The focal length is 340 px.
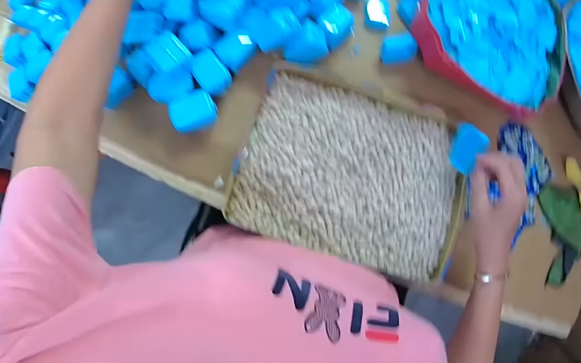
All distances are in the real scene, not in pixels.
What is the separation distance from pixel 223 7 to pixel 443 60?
0.318 m

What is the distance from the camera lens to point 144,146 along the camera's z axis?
464 millimetres

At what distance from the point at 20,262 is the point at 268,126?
0.333 metres

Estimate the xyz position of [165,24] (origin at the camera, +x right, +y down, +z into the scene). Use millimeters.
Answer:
(-178, -230, 431)

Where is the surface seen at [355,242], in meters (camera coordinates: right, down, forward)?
(0.084, 0.078, 0.420)

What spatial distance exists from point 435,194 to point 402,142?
87mm

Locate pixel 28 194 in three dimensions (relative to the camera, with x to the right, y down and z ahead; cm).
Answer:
(-19.0, 1.3, 19.2)

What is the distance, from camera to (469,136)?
15.59 inches

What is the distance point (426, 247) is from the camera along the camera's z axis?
0.435m

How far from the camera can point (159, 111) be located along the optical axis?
1.529 feet

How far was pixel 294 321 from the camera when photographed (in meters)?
0.243

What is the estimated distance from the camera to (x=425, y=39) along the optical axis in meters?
0.441

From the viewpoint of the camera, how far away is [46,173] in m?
0.211

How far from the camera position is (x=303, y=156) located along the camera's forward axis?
425 millimetres

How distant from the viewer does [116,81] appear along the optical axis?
0.410 metres

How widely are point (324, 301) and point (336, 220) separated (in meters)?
0.154

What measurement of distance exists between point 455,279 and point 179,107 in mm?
493
